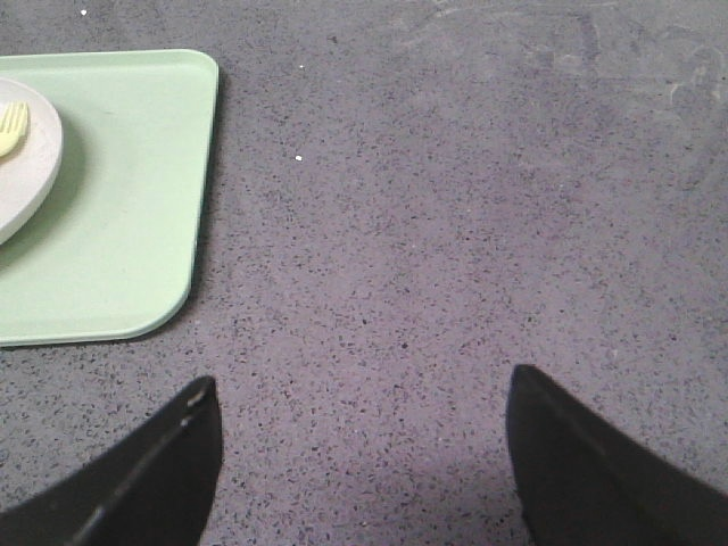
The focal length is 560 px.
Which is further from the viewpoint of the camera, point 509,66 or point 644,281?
point 509,66

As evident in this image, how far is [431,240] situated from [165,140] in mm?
209

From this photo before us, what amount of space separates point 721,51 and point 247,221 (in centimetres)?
41.9

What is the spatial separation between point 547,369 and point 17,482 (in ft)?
0.878

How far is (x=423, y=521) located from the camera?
25.5cm

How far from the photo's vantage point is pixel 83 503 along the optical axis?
2.78 inches

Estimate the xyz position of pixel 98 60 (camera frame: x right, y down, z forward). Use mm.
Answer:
(-213, -162, 460)

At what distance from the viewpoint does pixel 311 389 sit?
293mm

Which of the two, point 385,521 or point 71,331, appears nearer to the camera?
point 385,521

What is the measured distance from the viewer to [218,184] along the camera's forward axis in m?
0.385

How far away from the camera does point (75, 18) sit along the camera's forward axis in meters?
0.516

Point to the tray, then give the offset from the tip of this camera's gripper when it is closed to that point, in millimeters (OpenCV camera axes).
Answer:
(124, 228), offset (-153, -52, 243)

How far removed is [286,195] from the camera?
37.8cm

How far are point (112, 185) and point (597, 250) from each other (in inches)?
12.57

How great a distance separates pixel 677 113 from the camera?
16.70 inches

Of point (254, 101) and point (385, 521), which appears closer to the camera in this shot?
point (385, 521)

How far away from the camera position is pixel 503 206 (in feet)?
1.214

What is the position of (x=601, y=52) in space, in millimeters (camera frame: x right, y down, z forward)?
(201, -173, 473)
